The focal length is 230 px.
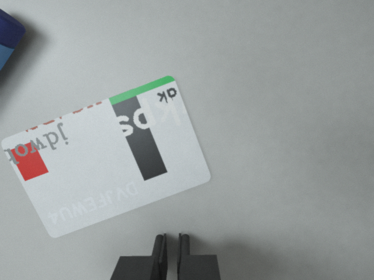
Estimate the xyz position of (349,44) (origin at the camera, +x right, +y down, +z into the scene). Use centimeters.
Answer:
(7.4, -4.4, 10.6)

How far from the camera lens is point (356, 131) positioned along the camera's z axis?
0.373 feet

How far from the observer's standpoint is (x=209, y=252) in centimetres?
12.2

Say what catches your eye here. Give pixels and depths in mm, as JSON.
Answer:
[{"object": "card", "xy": [109, 157], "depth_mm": 111}]

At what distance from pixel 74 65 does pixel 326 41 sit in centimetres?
11.4

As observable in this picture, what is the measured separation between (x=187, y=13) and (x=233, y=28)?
0.83 inches

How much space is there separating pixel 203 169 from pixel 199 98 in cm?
3.4

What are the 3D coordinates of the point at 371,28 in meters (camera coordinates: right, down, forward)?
(0.083, -0.050, 0.105)

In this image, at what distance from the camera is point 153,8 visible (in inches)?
3.99

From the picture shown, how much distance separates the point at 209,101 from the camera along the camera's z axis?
0.109m

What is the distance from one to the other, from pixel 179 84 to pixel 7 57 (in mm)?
72

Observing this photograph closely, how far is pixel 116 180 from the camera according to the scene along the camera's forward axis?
0.113 m

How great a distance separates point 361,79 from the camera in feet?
0.359

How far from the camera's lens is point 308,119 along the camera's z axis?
11.2 cm

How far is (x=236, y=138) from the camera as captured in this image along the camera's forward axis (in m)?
0.112
